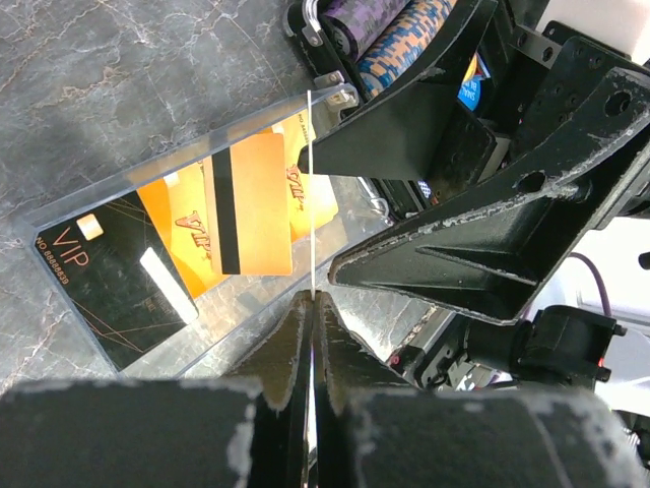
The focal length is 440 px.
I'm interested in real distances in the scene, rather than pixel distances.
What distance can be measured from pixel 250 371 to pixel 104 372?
0.214 meters

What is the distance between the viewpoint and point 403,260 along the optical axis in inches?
6.80

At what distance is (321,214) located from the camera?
0.337 metres

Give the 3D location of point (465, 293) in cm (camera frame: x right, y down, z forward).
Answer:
(6.0, 2.1, 18.8)

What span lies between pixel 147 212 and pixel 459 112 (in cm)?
17.3

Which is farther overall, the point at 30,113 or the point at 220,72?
the point at 220,72

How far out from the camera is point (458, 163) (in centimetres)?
23.3

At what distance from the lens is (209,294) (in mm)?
293

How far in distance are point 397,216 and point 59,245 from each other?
10.37 inches

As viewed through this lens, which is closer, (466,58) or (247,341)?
(466,58)

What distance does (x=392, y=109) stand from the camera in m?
0.228

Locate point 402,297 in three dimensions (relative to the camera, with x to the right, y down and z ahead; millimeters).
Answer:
(76, 52, 434)

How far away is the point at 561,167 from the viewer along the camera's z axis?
0.146 metres

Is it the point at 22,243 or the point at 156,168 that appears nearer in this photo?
the point at 22,243

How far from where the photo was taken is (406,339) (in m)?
0.447

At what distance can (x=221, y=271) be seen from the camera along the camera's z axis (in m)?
0.284

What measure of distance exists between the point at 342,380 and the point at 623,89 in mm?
130

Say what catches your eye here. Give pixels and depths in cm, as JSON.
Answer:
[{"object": "black credit card", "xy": [114, 275], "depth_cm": 22.1}]
